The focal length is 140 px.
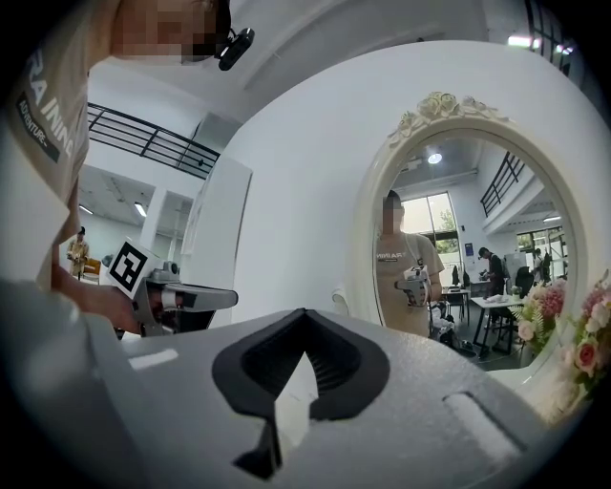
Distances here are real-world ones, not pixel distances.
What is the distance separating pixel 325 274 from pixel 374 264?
15.5cm

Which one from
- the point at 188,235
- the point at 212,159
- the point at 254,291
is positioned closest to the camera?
the point at 254,291

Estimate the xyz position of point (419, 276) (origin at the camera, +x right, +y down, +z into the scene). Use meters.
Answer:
(0.220, 0.069, 0.235)

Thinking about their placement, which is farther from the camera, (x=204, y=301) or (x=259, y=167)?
(x=259, y=167)

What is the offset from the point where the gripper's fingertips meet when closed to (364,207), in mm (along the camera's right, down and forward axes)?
(132, -126, 191)

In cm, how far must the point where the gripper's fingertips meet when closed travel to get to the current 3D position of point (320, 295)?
30.3

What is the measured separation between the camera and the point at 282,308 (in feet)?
1.563

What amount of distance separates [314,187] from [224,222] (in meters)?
0.580

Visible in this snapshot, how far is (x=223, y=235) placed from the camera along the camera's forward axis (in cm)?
76.3

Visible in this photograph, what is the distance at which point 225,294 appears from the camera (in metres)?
0.186

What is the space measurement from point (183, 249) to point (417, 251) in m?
1.587

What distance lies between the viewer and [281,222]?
0.578 meters

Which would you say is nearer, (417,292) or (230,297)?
(230,297)

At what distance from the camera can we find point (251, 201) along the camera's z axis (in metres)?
0.824

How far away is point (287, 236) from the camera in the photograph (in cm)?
53.3

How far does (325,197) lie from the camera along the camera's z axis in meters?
0.450

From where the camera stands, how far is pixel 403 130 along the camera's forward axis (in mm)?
250

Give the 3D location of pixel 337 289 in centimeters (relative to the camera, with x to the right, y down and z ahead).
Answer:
(6.7, 10.6, 30.1)

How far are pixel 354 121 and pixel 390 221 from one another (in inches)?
16.22

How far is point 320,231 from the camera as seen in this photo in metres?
0.437

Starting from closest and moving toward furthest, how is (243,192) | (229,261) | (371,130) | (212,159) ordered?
1. (371,130)
2. (229,261)
3. (243,192)
4. (212,159)

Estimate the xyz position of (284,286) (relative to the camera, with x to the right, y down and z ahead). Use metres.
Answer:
(-0.075, 0.157, 0.489)

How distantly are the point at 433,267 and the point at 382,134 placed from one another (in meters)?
0.388

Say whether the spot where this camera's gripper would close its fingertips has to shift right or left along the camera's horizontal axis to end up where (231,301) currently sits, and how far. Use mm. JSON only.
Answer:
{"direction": "left", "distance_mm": 104}

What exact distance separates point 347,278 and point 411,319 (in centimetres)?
15.4

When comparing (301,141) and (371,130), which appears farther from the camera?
(301,141)

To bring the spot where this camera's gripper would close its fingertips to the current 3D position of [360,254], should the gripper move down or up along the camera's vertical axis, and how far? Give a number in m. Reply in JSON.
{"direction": "up", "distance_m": 0.026}
